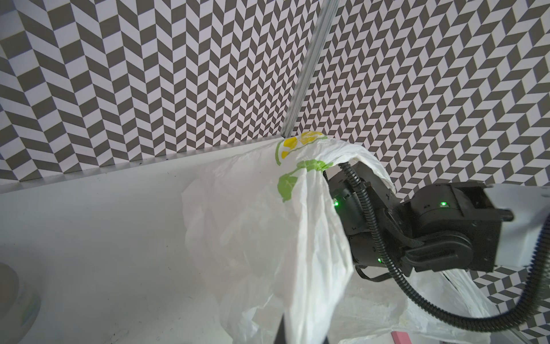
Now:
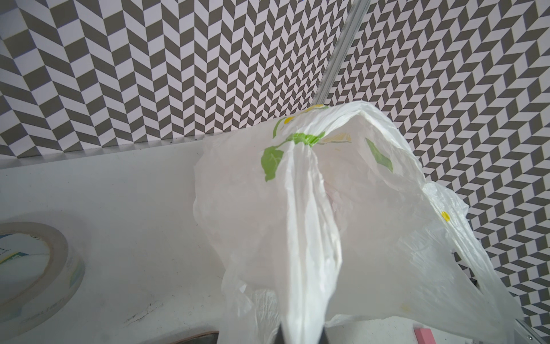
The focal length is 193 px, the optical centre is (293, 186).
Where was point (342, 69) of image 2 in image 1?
[317, 71]
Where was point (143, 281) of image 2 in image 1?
[107, 309]
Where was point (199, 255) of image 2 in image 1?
[171, 274]
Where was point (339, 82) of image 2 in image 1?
[314, 84]
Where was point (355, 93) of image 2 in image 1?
[330, 94]
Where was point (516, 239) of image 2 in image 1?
hidden
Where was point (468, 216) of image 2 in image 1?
hidden
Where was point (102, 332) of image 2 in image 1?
out of view
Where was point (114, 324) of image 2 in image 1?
out of view
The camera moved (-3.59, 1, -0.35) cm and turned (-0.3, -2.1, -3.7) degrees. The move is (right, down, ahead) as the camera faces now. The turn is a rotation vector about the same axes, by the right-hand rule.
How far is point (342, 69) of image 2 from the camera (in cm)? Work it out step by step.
In image 1: (317, 71)
Lens distortion: small, but non-square pixels can throw off triangulation
Estimated depth ≈ 60.7 cm
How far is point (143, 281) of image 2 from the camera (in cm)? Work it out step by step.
In image 1: (107, 309)
Lens distortion: small, but non-square pixels can throw off triangulation
Estimated depth ≈ 26.1 cm
